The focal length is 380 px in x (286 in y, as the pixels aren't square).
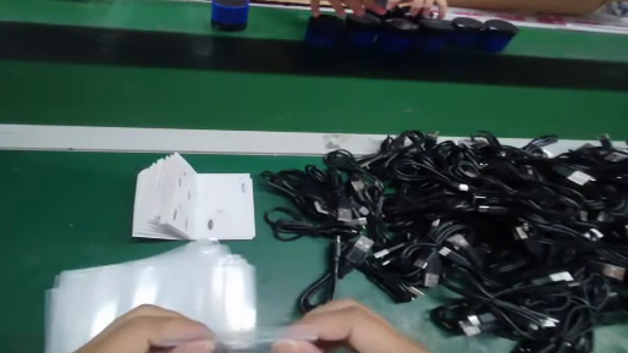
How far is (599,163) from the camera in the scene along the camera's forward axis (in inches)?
15.23

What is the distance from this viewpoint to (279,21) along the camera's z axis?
59.2cm

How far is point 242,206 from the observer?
1.154 ft

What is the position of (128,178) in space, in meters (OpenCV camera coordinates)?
(-0.178, 0.003, 0.354)

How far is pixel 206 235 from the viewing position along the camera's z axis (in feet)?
1.084

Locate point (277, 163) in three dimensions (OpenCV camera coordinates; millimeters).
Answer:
(-40, -19, 393)

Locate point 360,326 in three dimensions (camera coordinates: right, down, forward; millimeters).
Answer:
(19, 89, 197)

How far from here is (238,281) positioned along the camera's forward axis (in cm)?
30.5

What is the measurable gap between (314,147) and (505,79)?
2.127ft

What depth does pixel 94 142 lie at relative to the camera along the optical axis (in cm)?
37.2

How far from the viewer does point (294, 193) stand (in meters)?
0.365

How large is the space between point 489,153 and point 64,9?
70.5 centimetres

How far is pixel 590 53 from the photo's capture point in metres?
0.773

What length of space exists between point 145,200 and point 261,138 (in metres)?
0.156

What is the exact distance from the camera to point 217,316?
29.5cm

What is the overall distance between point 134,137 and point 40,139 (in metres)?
0.092
